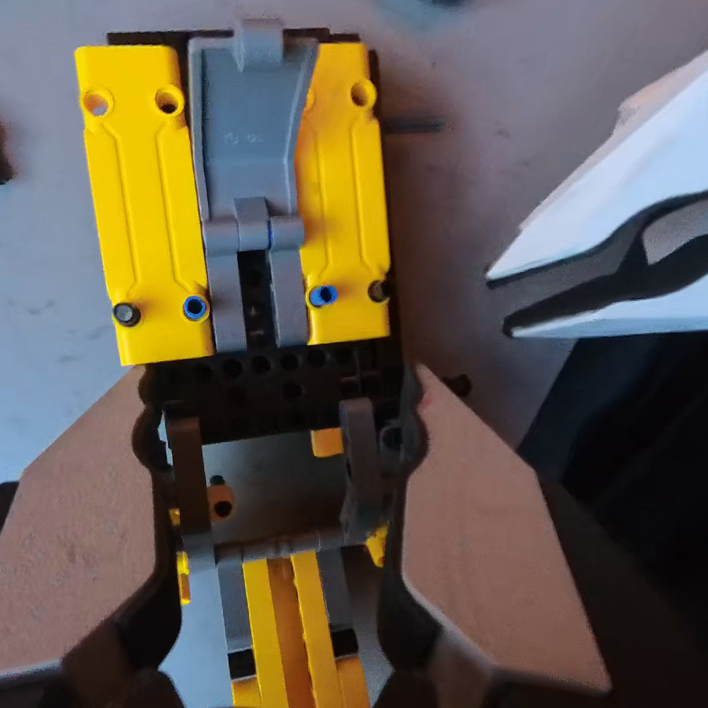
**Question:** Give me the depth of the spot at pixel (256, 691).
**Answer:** 12.0 centimeters

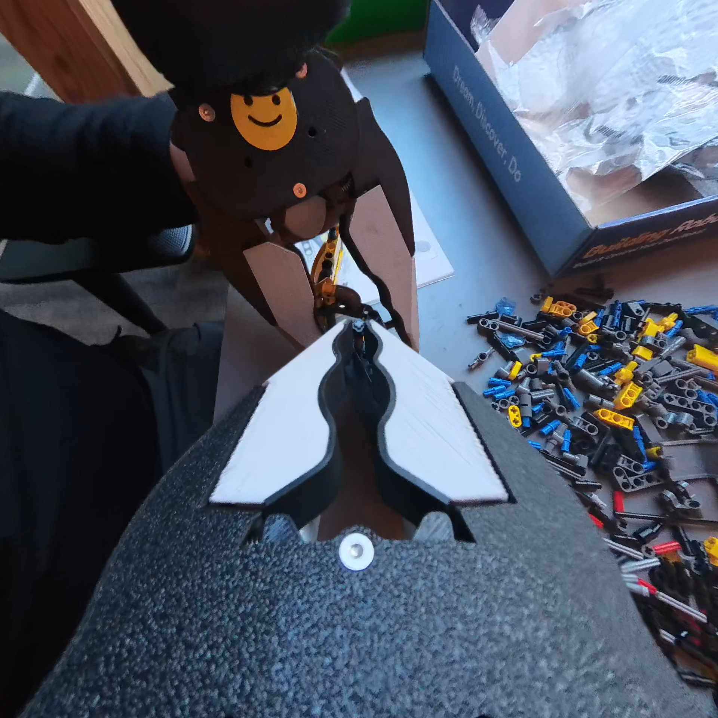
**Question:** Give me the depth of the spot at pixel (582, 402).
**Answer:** 22.2 centimeters

